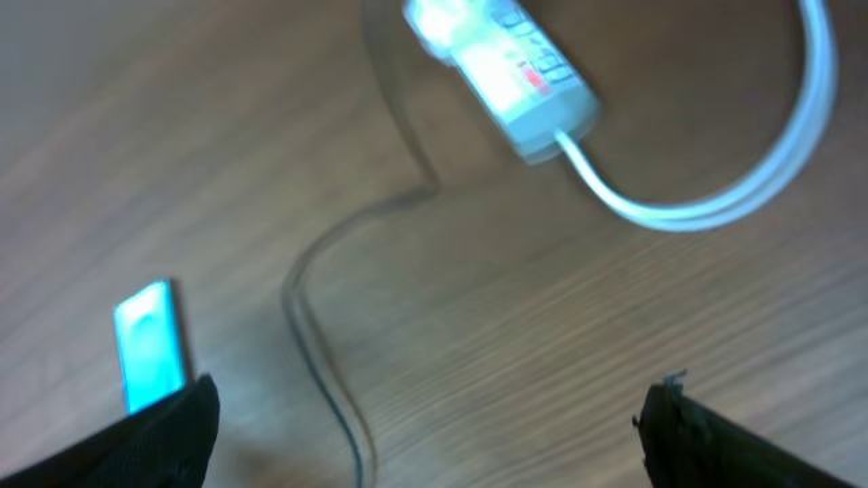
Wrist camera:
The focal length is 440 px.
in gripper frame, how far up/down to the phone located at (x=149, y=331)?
17.7 cm down

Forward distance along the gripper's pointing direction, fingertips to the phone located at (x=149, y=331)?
26.7 cm

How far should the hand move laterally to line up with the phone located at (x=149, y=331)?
26.7 cm left

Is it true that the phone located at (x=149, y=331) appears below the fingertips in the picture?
no

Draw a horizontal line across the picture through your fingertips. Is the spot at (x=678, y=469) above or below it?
below

